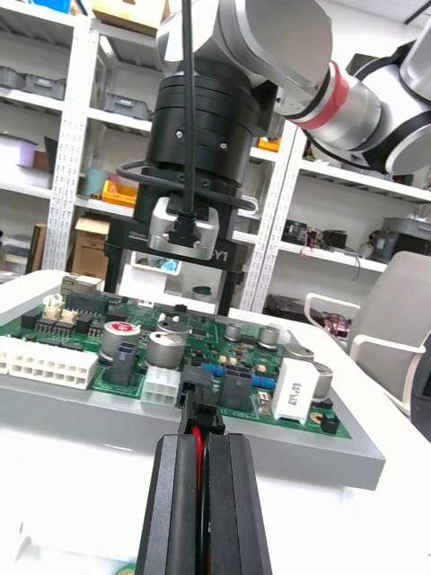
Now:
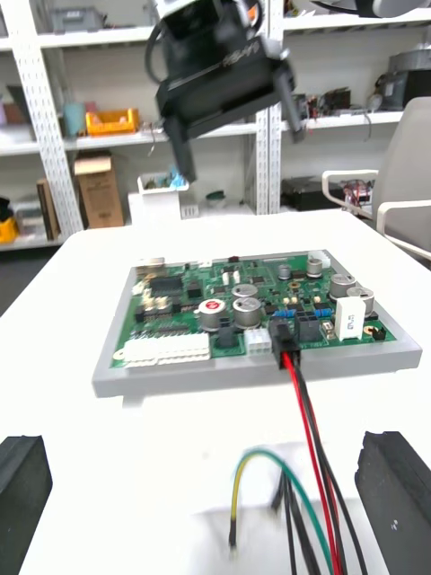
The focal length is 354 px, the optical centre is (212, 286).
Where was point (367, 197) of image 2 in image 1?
[345, 333]
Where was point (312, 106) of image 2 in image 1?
[311, 237]
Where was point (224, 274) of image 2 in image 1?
[162, 315]
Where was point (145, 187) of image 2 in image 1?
[137, 261]
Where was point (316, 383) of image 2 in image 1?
hidden
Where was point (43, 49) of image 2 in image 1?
[89, 119]
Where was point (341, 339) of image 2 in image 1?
[277, 416]
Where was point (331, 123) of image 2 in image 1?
[325, 256]
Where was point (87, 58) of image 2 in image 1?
[125, 140]
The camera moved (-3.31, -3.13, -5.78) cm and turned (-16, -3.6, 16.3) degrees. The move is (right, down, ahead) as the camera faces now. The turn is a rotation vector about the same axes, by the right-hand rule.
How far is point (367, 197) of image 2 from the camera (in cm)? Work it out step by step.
In image 1: (345, 333)
Lens distortion: small
Without the rotation = (345, 333) rotated by (16, 3.6, -16.3) degrees = (367, 190)
Disparity in y = 190 - 197 = -7 px, too small to triangulate
Depth ~ 258.8 cm
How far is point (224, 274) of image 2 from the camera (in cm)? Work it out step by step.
In image 1: (162, 315)
Lens distortion: small
Without the rotation = (162, 315) rotated by (16, 3.6, -16.3) degrees = (180, 227)
Disparity in y = 227 - 274 = -47 px
Pixels from centre = 227 - 286 = -59 px
Depth = (focal length * move down - pixels from centre * move ahead) / disparity = (354 * (-3.13) - (-59) * (-5.78)) / (-47) = (-1108.02 - 341.02) / (-47) = -1449.04 / (-47) = 30.8 cm
